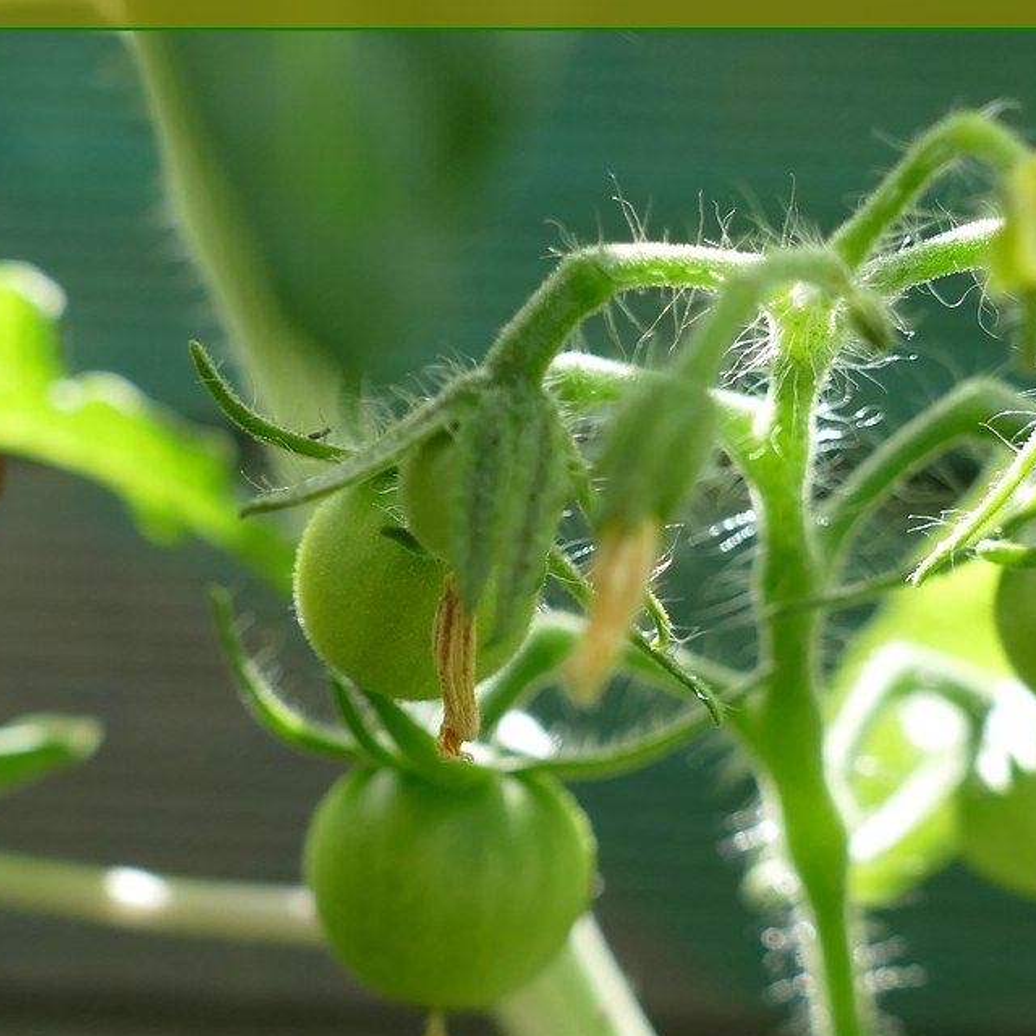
Input: Judging by the image, how wide do you think the unripe green tomato seen at column 447, row 883 is? Answer in inches.
Output: 0.6
Input: Which of the unripe green tomato seen at column 447, row 883 and the blurred green leaf seen at column 353, row 161 is the camera farther from?
Output: blurred green leaf
